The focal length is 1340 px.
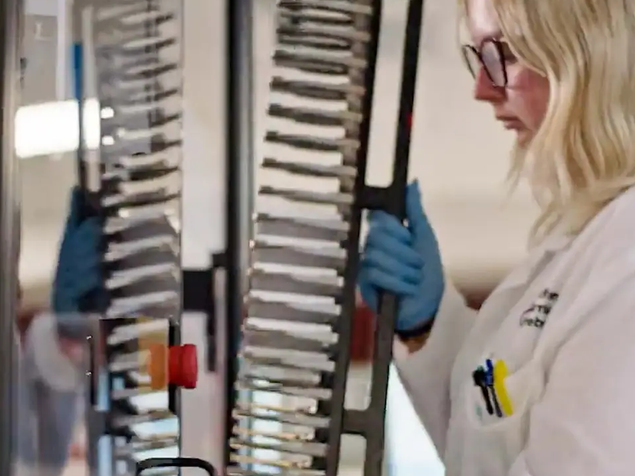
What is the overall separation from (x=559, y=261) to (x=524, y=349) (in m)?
0.09

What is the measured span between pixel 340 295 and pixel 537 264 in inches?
8.9

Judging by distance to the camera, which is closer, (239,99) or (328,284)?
(328,284)

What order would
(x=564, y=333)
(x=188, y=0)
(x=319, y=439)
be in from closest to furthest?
(x=564, y=333), (x=319, y=439), (x=188, y=0)

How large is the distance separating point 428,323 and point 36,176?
81cm

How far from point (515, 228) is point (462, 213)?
23cm

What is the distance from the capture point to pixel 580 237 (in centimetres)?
116

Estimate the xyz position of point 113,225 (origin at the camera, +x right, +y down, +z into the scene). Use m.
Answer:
(-0.17, -0.01, 1.09)

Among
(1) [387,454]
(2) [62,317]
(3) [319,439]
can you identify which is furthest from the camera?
(1) [387,454]

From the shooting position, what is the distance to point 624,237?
110cm

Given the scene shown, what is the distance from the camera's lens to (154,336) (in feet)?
3.81

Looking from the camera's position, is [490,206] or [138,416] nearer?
[138,416]

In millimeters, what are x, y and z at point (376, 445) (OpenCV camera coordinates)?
(59, 208, 1343)

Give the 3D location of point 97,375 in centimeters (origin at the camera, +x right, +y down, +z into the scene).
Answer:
(-17, 11, 103)

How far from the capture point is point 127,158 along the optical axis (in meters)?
1.15

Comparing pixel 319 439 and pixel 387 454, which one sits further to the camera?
pixel 387 454

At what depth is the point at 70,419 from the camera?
0.91 meters

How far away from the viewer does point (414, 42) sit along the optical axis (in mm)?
1410

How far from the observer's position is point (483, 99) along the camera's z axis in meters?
1.32

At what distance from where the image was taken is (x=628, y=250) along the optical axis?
3.55 ft

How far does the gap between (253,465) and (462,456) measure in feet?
0.92

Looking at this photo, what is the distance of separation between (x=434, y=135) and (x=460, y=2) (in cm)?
320

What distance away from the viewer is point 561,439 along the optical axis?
1.04 metres
